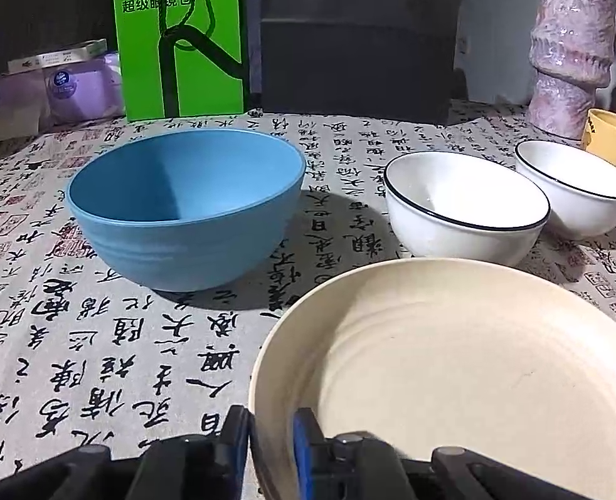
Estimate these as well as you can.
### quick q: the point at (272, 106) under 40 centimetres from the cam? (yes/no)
No

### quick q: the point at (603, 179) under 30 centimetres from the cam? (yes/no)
No

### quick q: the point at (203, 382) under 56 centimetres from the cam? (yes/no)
Yes

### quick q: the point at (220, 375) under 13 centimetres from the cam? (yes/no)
No

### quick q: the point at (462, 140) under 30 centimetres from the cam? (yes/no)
No

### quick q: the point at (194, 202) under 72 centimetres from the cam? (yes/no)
Yes

